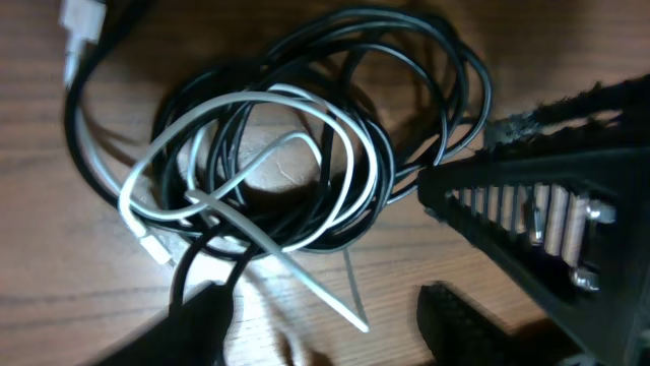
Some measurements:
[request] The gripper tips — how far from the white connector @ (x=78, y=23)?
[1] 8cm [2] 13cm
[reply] [2] 13cm
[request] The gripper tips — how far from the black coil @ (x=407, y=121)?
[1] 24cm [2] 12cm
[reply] [2] 12cm
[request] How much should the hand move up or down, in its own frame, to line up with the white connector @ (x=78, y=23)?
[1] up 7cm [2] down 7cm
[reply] [1] up 7cm
